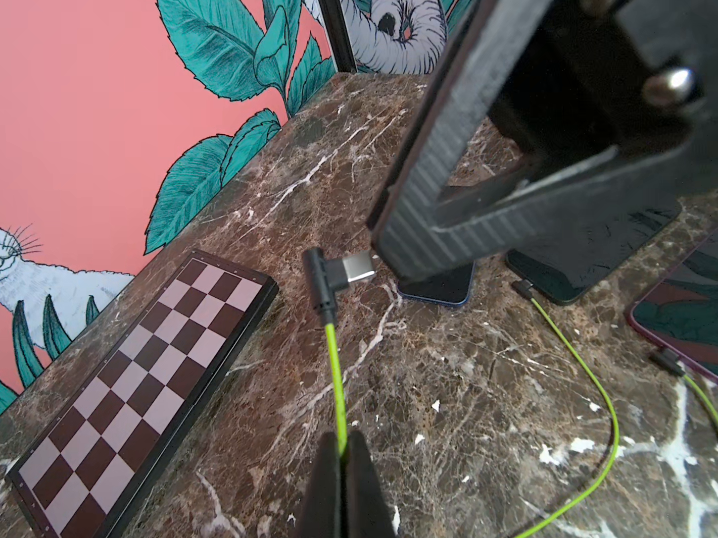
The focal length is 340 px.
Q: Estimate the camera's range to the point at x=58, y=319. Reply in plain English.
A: Looks like 46.1cm.
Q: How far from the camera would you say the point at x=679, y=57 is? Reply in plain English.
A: Roughly 6.7cm from the viewpoint.
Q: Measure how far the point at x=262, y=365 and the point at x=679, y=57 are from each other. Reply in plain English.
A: roughly 35.3cm
